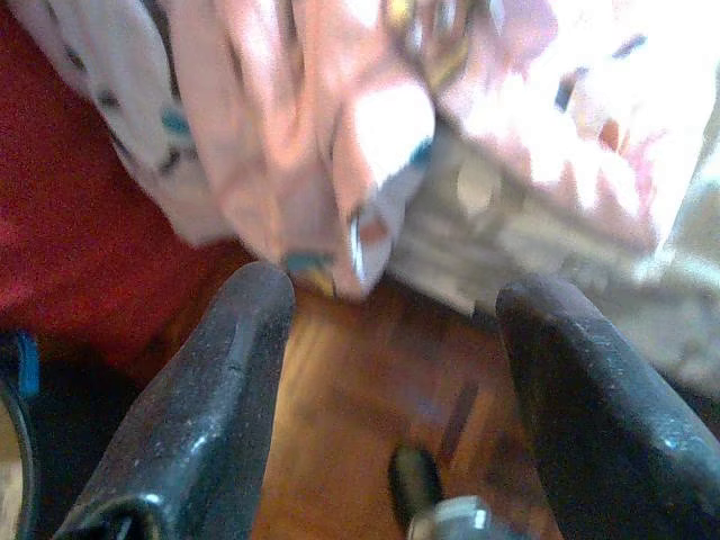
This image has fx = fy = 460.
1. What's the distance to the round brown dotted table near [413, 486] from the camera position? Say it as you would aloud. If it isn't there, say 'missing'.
missing
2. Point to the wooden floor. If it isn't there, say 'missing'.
[361, 416]
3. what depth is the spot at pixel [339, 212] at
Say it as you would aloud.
Twenty-eight centimetres.
